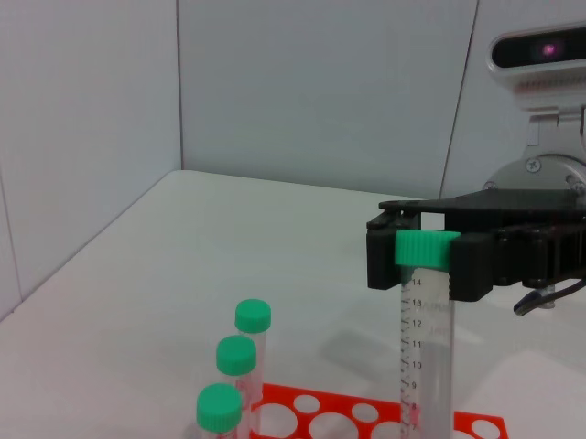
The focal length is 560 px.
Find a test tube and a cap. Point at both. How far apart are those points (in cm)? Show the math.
Test tube: pixel (218, 400), depth ≈ 25.6 cm
Cap: pixel (253, 311), depth ≈ 32.1 cm
Difference across the image ≈ 3.2 cm
Depth difference = 32.1 - 25.6 = 6.5 cm
Straight-line distance = √(difference across the image² + depth difference²) = √(3.2² + 6.5²) = 7.2 cm
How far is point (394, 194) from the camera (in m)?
0.829
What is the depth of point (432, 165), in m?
0.804
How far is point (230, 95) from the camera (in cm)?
80.6
